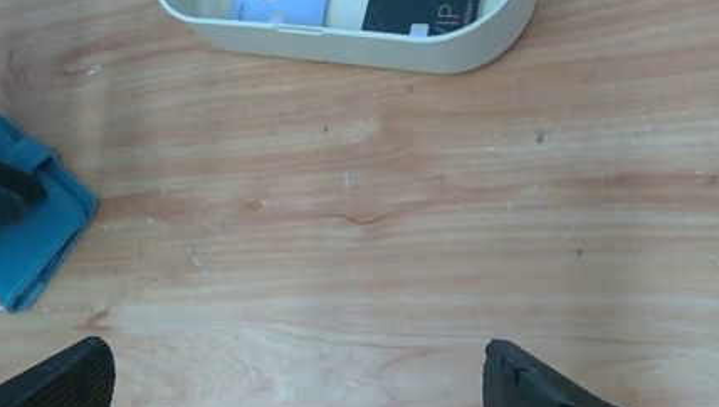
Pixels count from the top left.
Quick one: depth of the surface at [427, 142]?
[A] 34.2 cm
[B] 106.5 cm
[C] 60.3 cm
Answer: [A]
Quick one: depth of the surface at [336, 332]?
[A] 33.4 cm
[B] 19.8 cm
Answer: [A]
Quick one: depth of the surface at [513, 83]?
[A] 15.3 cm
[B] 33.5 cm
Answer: [B]
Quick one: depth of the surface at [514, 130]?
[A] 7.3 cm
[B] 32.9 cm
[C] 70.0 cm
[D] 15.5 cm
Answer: [B]
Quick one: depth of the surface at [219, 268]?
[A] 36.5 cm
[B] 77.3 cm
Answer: [A]
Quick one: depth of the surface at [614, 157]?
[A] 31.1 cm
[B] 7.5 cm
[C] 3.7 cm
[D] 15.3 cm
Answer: [A]
